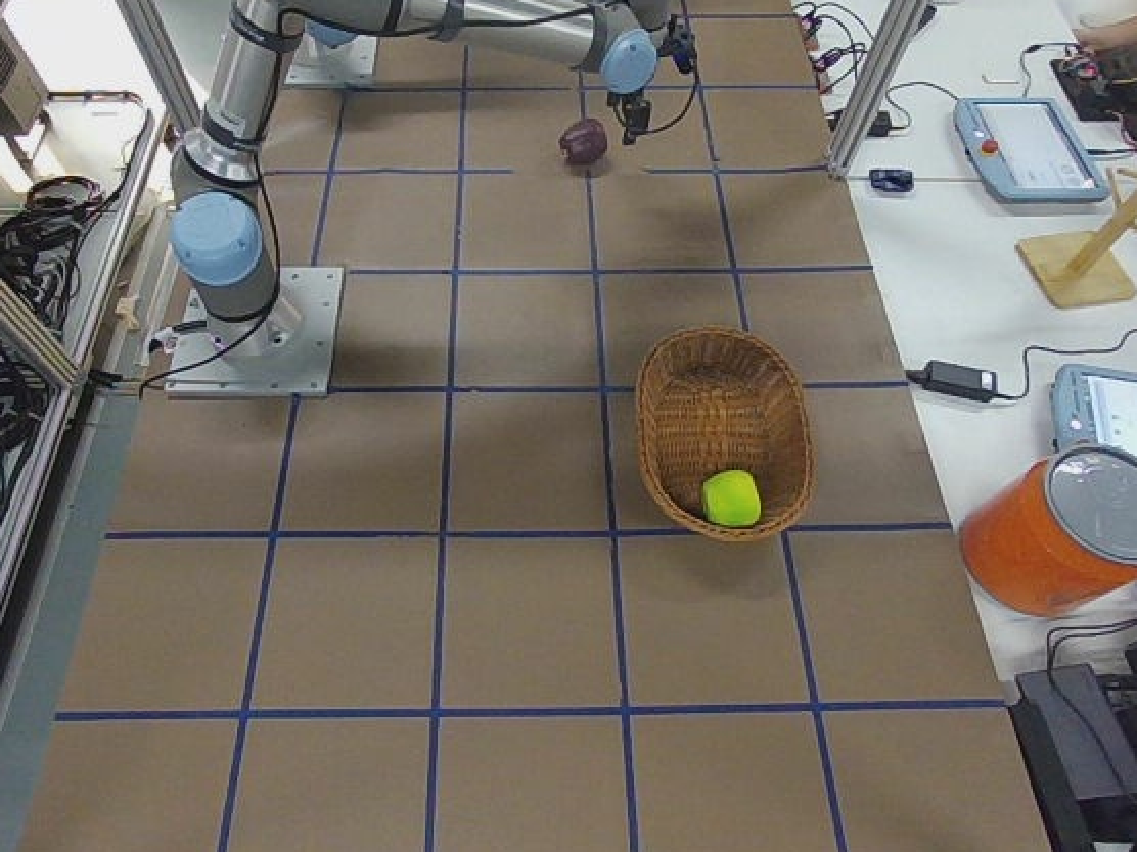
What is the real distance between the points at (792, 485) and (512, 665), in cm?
45.1
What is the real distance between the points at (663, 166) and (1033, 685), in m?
1.023
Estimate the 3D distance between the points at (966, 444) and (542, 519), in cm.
70.9
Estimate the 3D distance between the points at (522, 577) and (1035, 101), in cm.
151.9
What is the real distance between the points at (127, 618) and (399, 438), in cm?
43.7
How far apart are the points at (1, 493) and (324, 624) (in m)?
1.277
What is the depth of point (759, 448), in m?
1.111
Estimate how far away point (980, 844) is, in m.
0.870
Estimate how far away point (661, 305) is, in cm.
126.3
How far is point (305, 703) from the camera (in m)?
0.954
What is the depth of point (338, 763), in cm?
92.0
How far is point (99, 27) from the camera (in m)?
1.282
